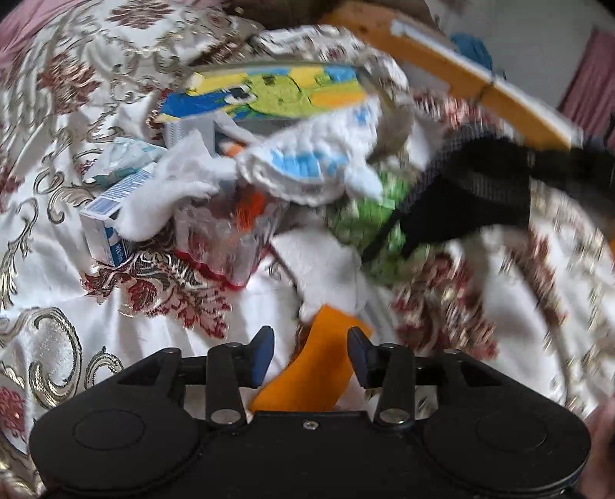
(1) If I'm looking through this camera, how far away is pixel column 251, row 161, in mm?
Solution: 215 mm
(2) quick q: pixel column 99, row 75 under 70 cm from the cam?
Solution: yes
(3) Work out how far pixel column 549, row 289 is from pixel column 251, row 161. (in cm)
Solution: 38.7 cm
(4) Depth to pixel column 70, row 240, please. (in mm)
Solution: 199 mm
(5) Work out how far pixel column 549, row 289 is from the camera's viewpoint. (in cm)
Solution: 28.5 cm
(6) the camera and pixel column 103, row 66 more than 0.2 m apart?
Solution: yes
